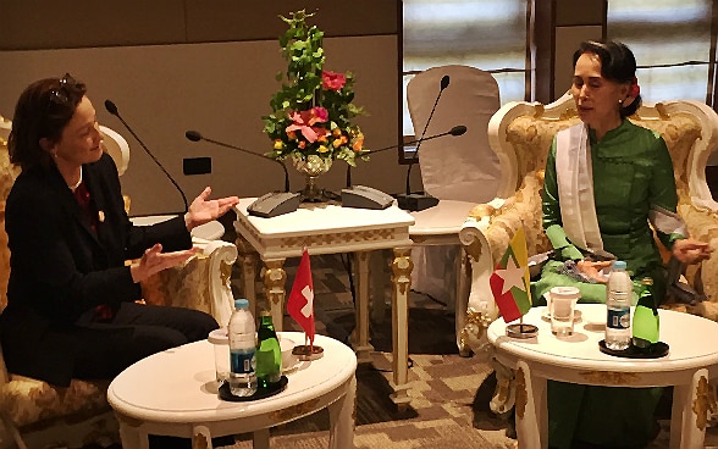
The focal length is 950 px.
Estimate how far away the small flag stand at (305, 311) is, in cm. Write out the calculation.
Opposite edges: (303, 248), (319, 357)
True size across the line of sight ≈ 25.9 cm
Size in the image = √((319 - 303)² + (357 - 248)²) = 110 px
Distance from the camera = focal length · true size / size in the image = 950 · 25.9 / 110 = 223.7 cm
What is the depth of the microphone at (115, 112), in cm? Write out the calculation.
Opposite edges: (105, 100), (189, 206)
True size across the line of sight ≈ 42.3 cm
Size in the image = √((189 - 105)² + (206 - 100)²) = 135 px
Distance from the camera = focal length · true size / size in the image = 950 · 42.3 / 135 = 297.7 cm
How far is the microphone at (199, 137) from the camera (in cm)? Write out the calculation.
Opposite edges: (186, 131), (290, 187)
True size across the line of sight ≈ 38.9 cm
Size in the image = √((290 - 186)² + (187 - 131)²) = 118 px
Distance from the camera = focal length · true size / size in the image = 950 · 38.9 / 118 = 313.2 cm
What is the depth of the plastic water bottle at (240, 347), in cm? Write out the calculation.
Opposite edges: (241, 298), (243, 397)
True size across the line of sight ≈ 21.0 cm
Size in the image = √((243 - 241)² + (397 - 298)²) = 99 px
Distance from the camera = focal length · true size / size in the image = 950 · 21.0 / 99 = 201.5 cm
